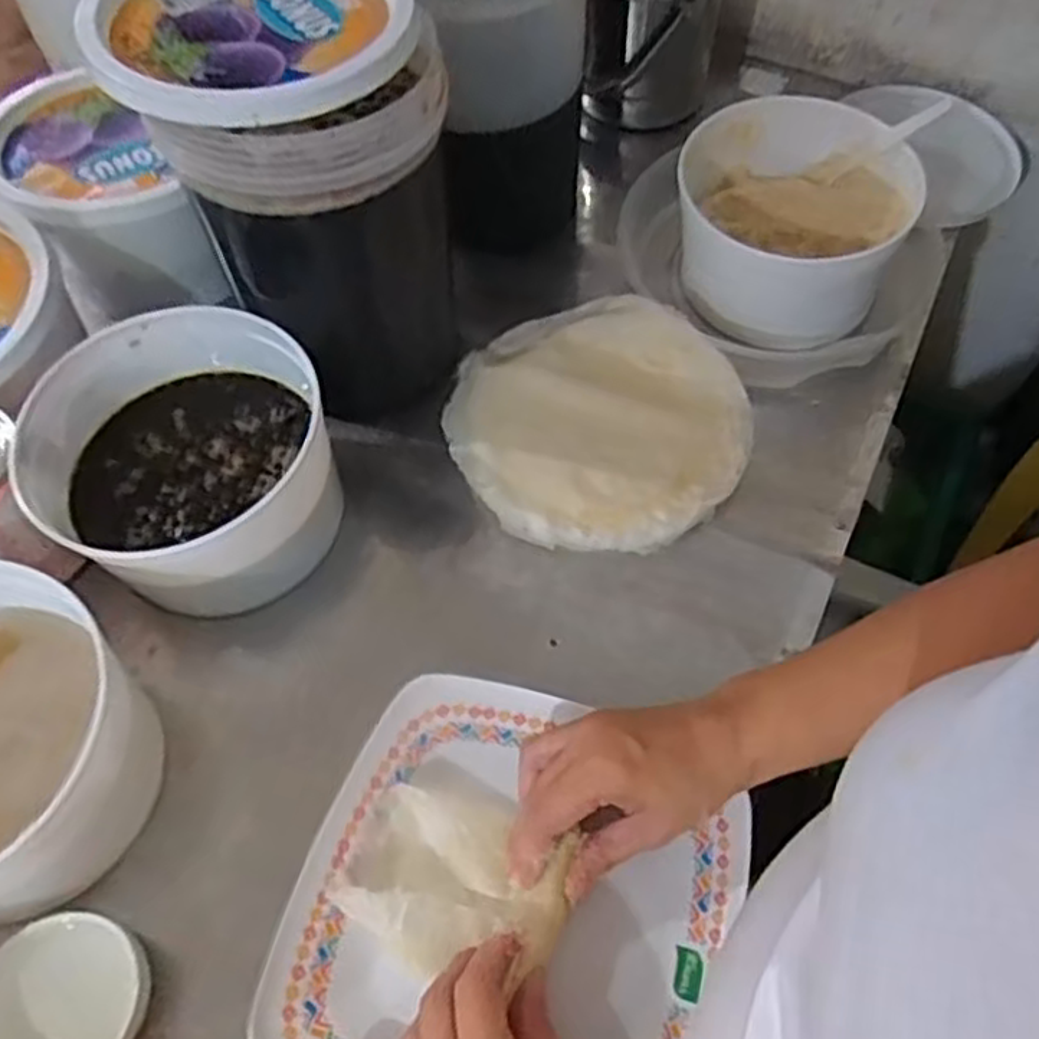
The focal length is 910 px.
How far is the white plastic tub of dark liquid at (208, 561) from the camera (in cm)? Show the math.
Edges: (8, 486), (342, 486)
Actual span ≈ 20.6 cm
Span in the image = 342 − 8 = 334 px
Distance = focal length × actual span / span in the image = 910 × 20.6 / 334 = 56.1 cm
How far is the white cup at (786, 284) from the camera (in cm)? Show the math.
Edges: (797, 95), (797, 350)
Actual span ≈ 19.0 cm
Span in the image = 350 − 95 = 255 px
Distance = focal length × actual span / span in the image = 910 × 19.0 / 255 = 67.8 cm
